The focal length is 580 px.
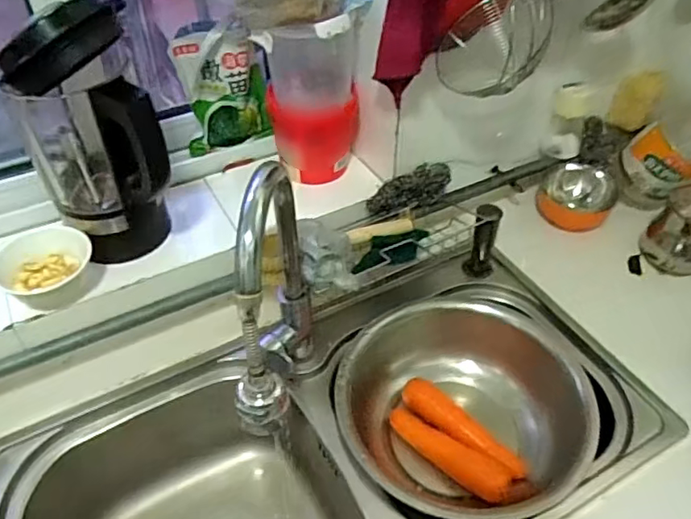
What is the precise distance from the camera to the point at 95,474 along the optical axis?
0.72m

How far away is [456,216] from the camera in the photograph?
0.88 meters

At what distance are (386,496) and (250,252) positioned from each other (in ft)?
1.15

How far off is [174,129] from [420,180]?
0.38 m

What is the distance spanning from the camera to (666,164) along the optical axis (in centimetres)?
87.3

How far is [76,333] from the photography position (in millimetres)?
755

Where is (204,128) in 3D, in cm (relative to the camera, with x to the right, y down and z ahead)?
(-21.4, -19.9, 88.4)

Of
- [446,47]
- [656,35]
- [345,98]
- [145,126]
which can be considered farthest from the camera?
[656,35]

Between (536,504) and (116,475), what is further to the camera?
(116,475)

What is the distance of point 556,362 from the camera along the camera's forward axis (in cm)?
76.4

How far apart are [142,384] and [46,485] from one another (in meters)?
0.15

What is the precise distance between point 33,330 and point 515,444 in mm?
642

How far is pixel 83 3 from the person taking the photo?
61.9 cm

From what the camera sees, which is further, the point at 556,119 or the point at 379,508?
the point at 556,119

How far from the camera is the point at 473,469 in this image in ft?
2.43

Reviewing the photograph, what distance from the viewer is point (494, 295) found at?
0.84 meters

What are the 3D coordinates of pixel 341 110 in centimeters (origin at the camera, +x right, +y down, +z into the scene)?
(-0.6, -21.7, 84.4)

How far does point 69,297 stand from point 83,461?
201 mm

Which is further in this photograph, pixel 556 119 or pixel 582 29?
pixel 556 119

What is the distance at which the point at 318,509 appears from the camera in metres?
0.78

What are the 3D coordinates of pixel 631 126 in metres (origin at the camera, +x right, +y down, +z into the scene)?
(0.493, -0.230, 1.002)

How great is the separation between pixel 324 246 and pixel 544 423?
1.225 ft

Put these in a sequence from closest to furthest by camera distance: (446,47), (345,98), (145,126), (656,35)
1. (145,126)
2. (446,47)
3. (345,98)
4. (656,35)
